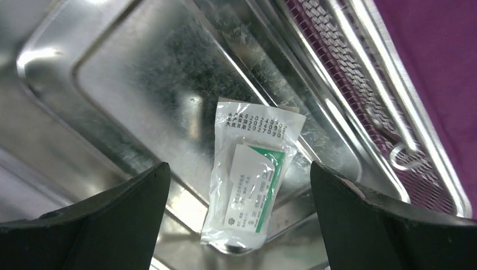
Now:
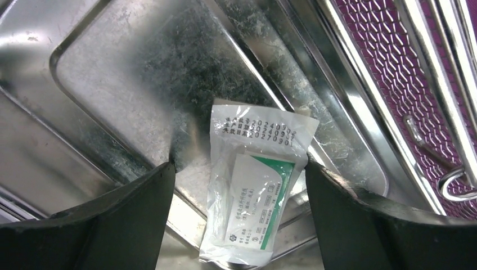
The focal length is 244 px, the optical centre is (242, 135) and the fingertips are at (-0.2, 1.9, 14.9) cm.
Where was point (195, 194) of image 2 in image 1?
[195, 182]
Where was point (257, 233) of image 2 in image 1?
[253, 217]
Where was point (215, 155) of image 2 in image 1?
[218, 145]
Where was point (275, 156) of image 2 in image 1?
[269, 146]
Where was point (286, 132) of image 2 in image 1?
[278, 126]
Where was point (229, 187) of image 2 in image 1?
[229, 174]
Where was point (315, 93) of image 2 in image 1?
[293, 90]
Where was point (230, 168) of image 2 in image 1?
[230, 157]
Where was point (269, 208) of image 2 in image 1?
[263, 193]
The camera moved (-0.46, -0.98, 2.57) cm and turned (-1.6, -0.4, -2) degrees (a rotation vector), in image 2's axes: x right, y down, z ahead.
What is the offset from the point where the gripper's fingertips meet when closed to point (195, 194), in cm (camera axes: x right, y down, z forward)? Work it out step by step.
Match in image 1: (195, 182)
Lens distortion: small
Without the rotation = (195, 182) rotated by (1.6, 0.4, 2) degrees = (196, 173)
Shift in y = 173 − 194 = -21 px
Pixels from centre = 173 − 135 = 38 px
Depth = (focal length × move down − pixels from centre × move ahead) / shift = (244 × (-0.98) − 38 × 2.57) / (-21) = (-239.12 − 97.66) / (-21) = -336.78 / (-21) = 16.0 cm
Right of the camera = (x − centre x) × depth / focal length = (195 − 242) × 16.0 / 244 = -3.1 cm
Down from the camera = (y − centre y) × depth / focal length = (194 − 135) × 16.0 / 244 = 3.9 cm
Offset = (right, down, depth) − fingertips = (-3.1, 3.9, 16.0) − (-0.2, 1.9, 14.9) = (-2.9, 2.0, 1.1) cm
Is that point where the fingertips would close? no
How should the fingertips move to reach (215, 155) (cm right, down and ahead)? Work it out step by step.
Match in image 1: (218, 145)
Lens distortion: small
Without the rotation = (218, 145) rotated by (1.6, 0.4, 2) degrees = (220, 137)
Shift in y = 137 − 155 = -18 px
Pixels from centre = 137 − 135 = 2 px
Depth = (focal length × move down − pixels from centre × move ahead) / shift = (244 × (-0.98) − 2 × 2.57) / (-18) = (-239.12 − 5.14) / (-18) = -244.26 / (-18) = 13.6 cm
Right of the camera = (x − centre x) × depth / focal length = (215 − 242) × 13.6 / 244 = -1.5 cm
Down from the camera = (y − centre y) × depth / focal length = (155 − 135) × 13.6 / 244 = 1.1 cm
Offset = (right, down, depth) − fingertips = (-1.5, 1.1, 13.6) − (-0.2, 1.9, 14.9) = (-1.3, -0.8, -1.3) cm
Is that point where the fingertips would close? maybe
